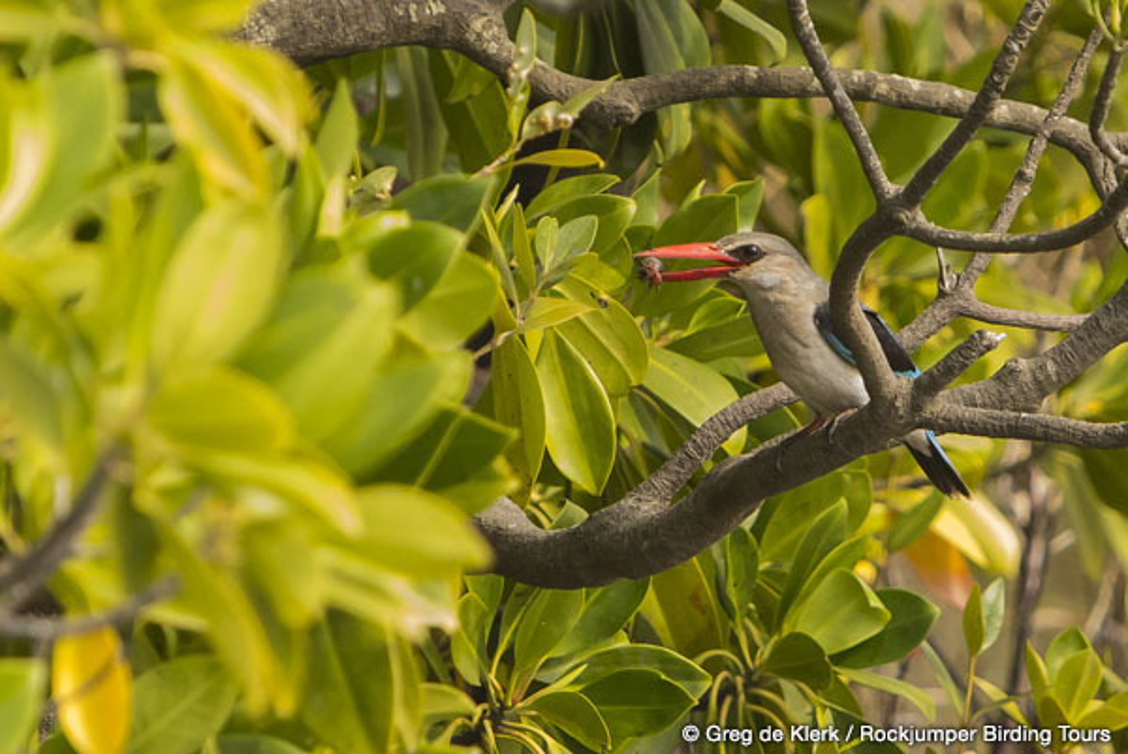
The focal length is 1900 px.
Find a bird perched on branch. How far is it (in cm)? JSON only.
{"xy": [801, 331], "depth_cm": 87.9}
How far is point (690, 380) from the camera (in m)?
0.81
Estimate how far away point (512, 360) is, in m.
0.71
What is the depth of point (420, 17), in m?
0.77
